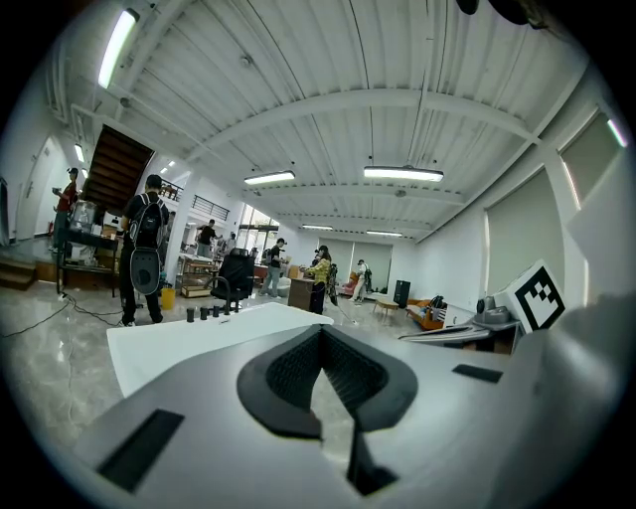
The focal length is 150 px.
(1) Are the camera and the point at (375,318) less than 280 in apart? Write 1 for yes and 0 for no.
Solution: 1
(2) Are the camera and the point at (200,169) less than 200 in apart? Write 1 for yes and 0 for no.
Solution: 1
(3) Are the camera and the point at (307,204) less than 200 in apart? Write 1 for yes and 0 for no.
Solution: 1
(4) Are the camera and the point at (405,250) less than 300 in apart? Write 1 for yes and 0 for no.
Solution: 1
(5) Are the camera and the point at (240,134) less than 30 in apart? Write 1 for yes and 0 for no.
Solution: 0
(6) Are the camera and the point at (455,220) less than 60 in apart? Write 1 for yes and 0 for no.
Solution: 0
